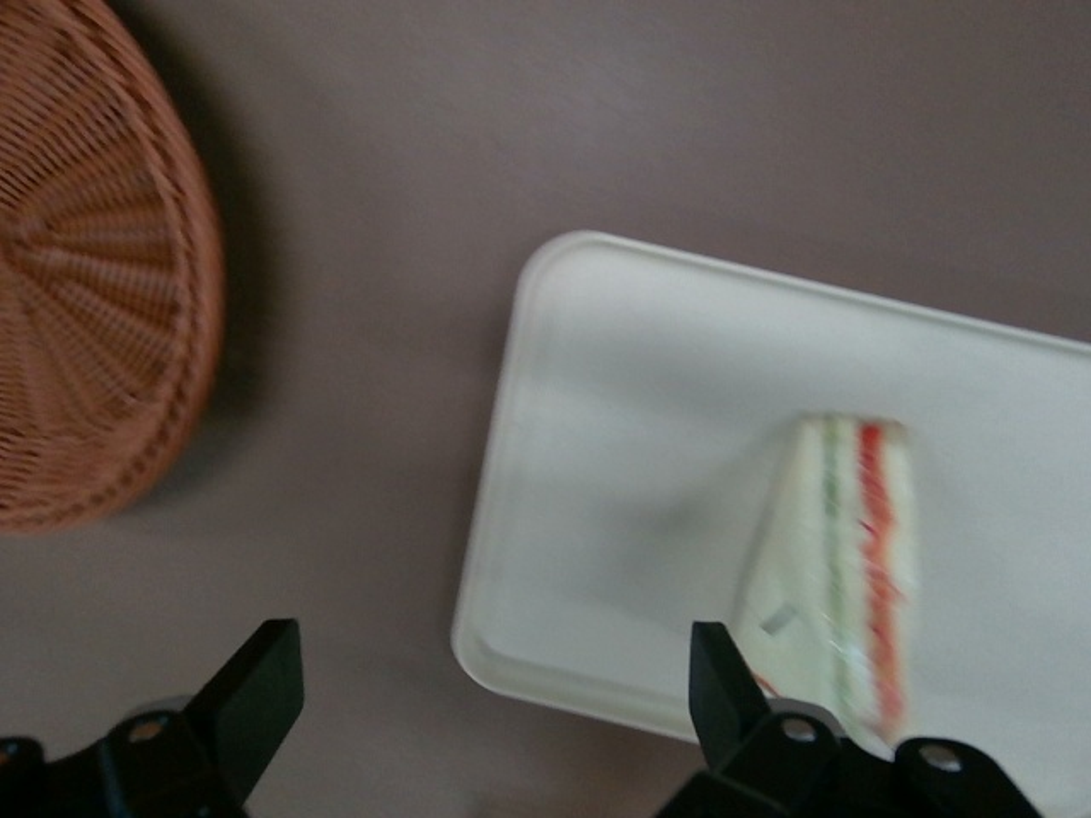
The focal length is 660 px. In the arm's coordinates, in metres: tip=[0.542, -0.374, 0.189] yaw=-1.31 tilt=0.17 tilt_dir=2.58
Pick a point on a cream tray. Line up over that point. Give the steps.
Cream tray: pixel (646, 409)
Going straight down, the gripper lands at: (568, 420)
Gap right in the picture ≈ 0.039 m
Gap up in the picture ≈ 0.007 m
Picture right, in the arm's axes = (cos(yaw), sin(yaw)) = (cos(-1.31), sin(-1.31)) = (0.258, -0.966)
Picture up, in the arm's axes = (-sin(yaw), cos(yaw)) = (0.966, 0.258)
Move = gap right × picture right + gap up × picture up = 0.039 × (0.258, -0.966) + 0.007 × (0.966, 0.258) = (0.017, -0.036) m
Goal = tip + move = (0.542, -0.374) + (0.017, -0.036) = (0.559, -0.410) m
Distance to move = √(0.017² + (-0.036)²) = 0.040 m
Lined up to begin with (within 0.02 m)? 0.040 ≥ 0.02, so no
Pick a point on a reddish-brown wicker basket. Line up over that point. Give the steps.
Reddish-brown wicker basket: pixel (86, 271)
Going straight down, the gripper lands at: (568, 420)
Gap right in the picture ≈ -0.243 m
Gap up in the picture ≈ 0.077 m
Picture right, in the arm's axes = (cos(yaw), sin(yaw)) = (cos(-1.31), sin(-1.31)) = (0.258, -0.966)
Picture up, in the arm's axes = (-sin(yaw), cos(yaw)) = (0.966, 0.258)
Move = gap right × picture right + gap up × picture up = -0.243 × (0.258, -0.966) + 0.077 × (0.966, 0.258) = (0.012, 0.255) m
Goal = tip + move = (0.542, -0.374) + (0.012, 0.255) = (0.554, -0.119) m
Distance to move = √(0.012² + 0.255²) = 0.255 m
Lined up to begin with (within 0.02 m)? 0.255 ≥ 0.02, so no
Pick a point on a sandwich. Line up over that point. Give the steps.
Sandwich: pixel (842, 563)
Going straight down, the gripper lands at: (568, 420)
Gap right in the picture ≈ 0.129 m
Gap up in the picture ≈ -0.052 m
Picture right, in the arm's axes = (cos(yaw), sin(yaw)) = (cos(-1.31), sin(-1.31)) = (0.258, -0.966)
Picture up, in the arm's axes = (-sin(yaw), cos(yaw)) = (0.966, 0.258)
Move = gap right × picture right + gap up × picture up = 0.129 × (0.258, -0.966) + (-0.052) × (0.966, 0.258) = (-0.017, -0.138) m
Goal = tip + move = (0.542, -0.374) + (-0.017, -0.138) = (0.525, -0.512) m
Distance to move = √((-0.017)² + (-0.138)²) = 0.139 m
Lined up to begin with (within 0.02 m)? 0.139 ≥ 0.02, so no
